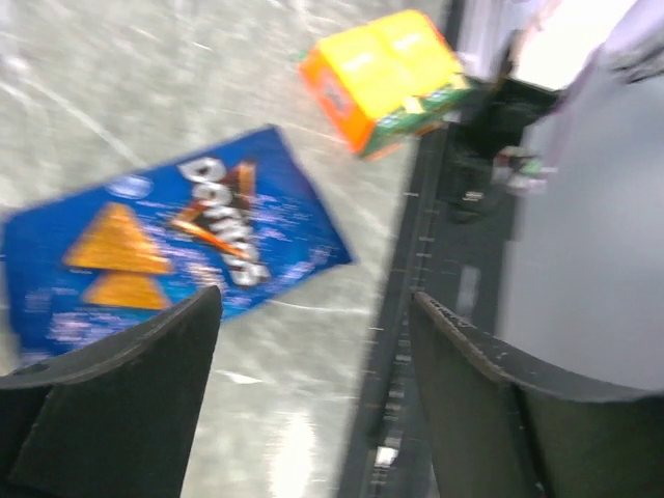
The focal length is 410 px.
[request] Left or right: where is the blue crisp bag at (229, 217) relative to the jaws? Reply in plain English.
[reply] That's left.
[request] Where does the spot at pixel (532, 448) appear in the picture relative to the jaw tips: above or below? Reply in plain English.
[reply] The spot at pixel (532, 448) appears below the jaw tips in the picture.
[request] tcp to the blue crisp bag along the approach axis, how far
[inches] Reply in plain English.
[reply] Estimated 7.5 inches.
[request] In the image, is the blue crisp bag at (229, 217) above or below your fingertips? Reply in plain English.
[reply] In the image, the blue crisp bag at (229, 217) is above the fingertips.
